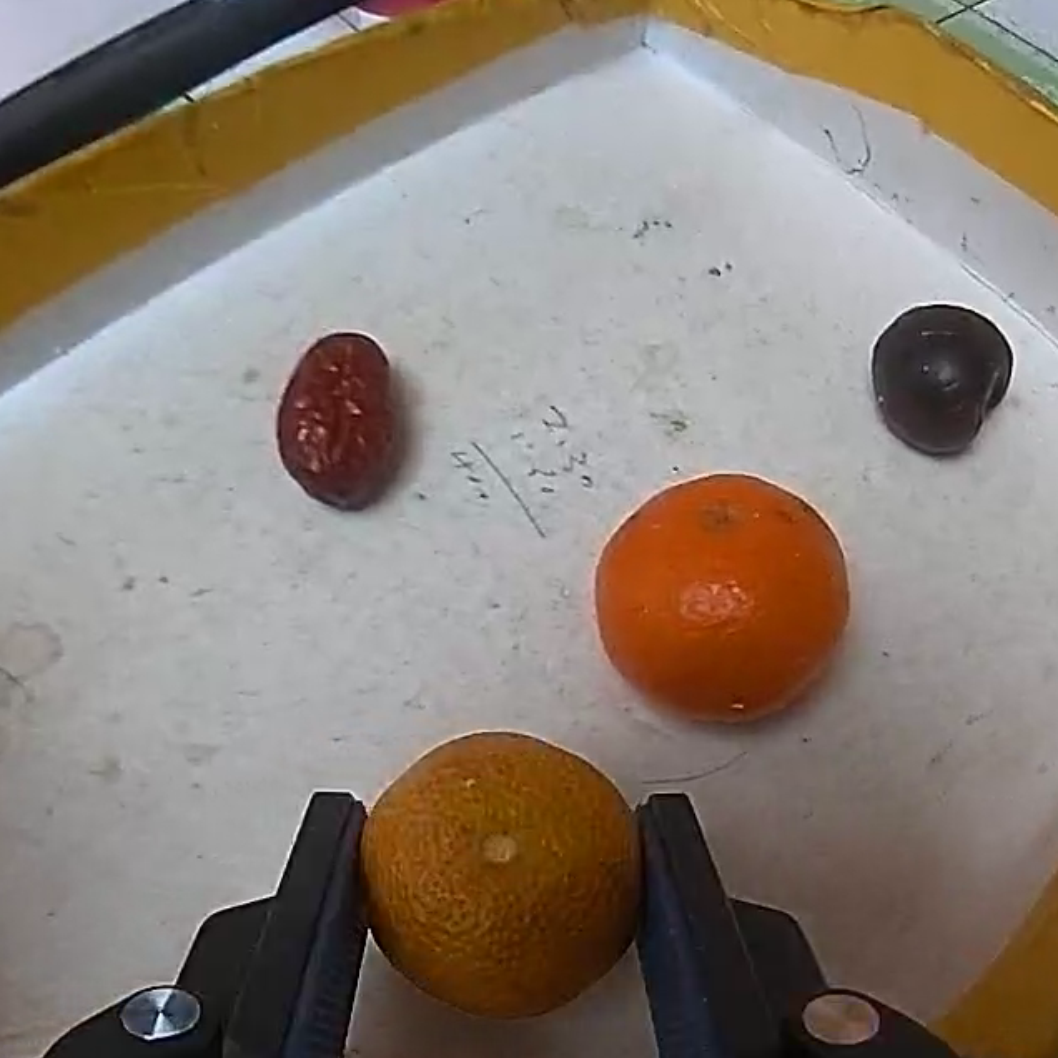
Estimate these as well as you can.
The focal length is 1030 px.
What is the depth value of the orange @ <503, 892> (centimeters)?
10.0 centimeters.

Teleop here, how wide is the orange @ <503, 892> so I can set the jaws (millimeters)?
29 millimeters.

